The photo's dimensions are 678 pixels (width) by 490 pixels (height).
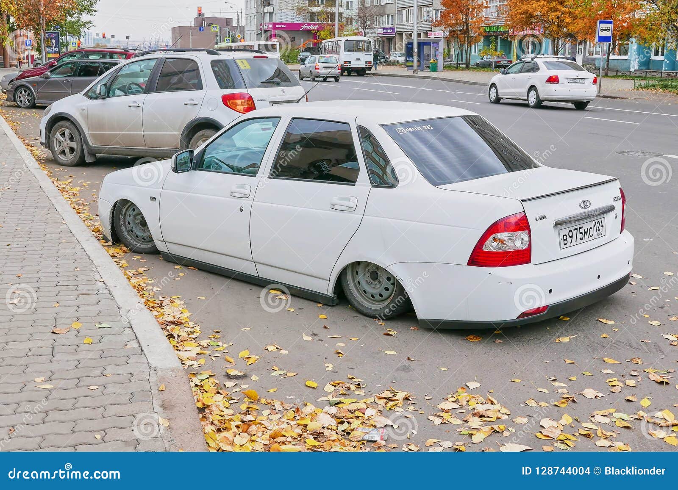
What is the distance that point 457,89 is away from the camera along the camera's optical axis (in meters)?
36.4

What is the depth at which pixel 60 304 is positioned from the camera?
589cm

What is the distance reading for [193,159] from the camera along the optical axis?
22.7 feet

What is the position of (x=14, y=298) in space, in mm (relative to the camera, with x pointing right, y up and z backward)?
(-2556, -424, -6051)

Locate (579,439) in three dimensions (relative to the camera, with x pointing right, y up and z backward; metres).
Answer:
(1.24, -1.01, -3.97)

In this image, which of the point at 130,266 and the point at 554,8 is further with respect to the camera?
the point at 554,8

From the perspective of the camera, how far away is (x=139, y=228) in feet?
25.4

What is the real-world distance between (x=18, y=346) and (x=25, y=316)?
2.16 feet

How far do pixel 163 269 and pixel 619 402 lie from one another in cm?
446

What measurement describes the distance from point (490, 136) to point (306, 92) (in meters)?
5.40

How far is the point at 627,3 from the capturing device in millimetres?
39844

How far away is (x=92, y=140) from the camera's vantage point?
13078 millimetres

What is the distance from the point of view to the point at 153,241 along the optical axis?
7.71 m

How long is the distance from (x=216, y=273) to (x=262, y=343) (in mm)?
1724

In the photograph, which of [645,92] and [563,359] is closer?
[563,359]

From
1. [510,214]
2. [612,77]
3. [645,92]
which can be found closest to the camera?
[510,214]

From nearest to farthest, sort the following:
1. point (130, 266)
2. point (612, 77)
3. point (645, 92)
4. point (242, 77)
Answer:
1. point (130, 266)
2. point (242, 77)
3. point (645, 92)
4. point (612, 77)

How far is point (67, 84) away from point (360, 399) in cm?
2226

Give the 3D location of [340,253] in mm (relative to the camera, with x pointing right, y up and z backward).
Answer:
(11, -59, -5656)

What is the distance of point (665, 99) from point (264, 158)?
1082 inches

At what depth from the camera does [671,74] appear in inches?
1849

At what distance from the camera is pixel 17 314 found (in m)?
5.68

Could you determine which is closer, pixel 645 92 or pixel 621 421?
pixel 621 421
